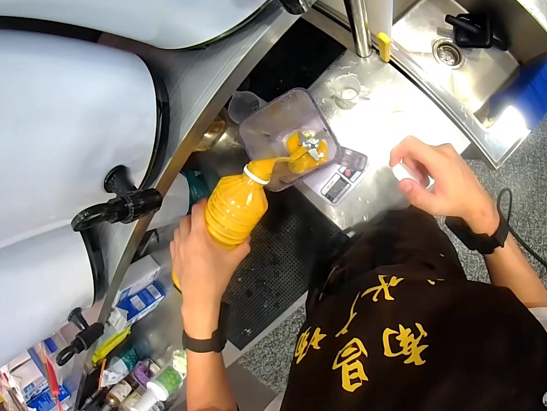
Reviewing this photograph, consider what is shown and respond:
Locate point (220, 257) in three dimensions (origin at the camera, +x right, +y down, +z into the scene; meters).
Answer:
(-0.077, 0.074, 0.410)

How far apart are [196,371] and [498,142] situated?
0.751 metres

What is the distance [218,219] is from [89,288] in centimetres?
24.6

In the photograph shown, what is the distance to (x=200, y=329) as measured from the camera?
37.2 cm

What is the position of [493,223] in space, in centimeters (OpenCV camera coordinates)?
(28.4, 1.4, 29.7)

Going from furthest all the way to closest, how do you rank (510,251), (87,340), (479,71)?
(479,71), (87,340), (510,251)

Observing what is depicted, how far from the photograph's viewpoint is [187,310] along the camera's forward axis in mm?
378

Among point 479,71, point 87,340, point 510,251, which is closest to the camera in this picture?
point 510,251

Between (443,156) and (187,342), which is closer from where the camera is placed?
(443,156)

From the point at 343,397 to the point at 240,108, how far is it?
0.587 m

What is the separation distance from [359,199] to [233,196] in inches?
13.24

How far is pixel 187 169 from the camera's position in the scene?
2.423 ft

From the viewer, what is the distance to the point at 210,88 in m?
0.305

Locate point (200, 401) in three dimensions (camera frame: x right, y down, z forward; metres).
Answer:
(-0.116, 0.285, 0.350)

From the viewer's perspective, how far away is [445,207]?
306 mm

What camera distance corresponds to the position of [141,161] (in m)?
0.296

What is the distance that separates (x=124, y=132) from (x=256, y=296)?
0.601 meters

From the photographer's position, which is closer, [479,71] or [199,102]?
[199,102]

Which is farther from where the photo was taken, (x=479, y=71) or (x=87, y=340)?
(x=479, y=71)

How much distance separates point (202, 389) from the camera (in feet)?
1.157

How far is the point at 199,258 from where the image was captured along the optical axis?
1.288 ft

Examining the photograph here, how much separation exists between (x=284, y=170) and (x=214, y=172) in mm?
286

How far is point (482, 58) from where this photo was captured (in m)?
0.647
